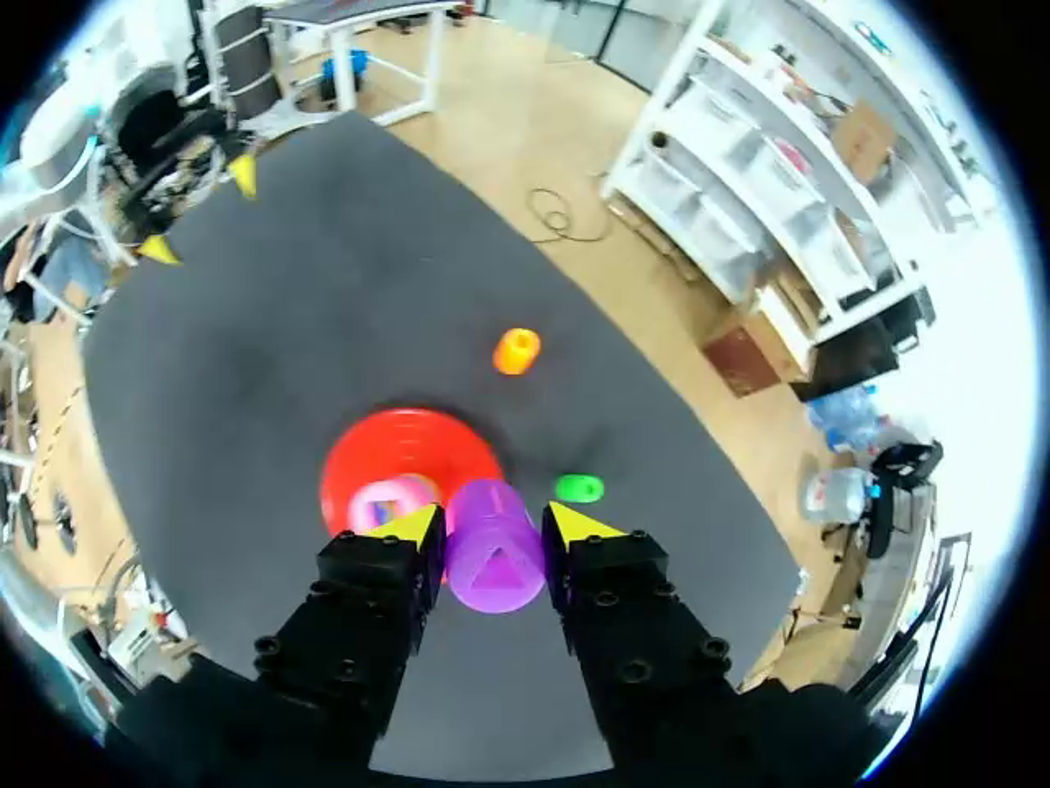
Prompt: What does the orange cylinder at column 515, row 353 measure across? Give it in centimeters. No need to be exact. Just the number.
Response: 4

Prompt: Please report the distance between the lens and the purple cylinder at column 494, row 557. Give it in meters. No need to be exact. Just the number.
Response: 0.10

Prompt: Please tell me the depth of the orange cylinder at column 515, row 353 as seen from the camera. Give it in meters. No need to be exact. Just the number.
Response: 0.32

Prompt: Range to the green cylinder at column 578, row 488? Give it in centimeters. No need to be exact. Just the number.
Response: 30

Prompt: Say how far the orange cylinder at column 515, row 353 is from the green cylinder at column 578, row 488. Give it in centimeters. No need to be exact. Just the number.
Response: 14

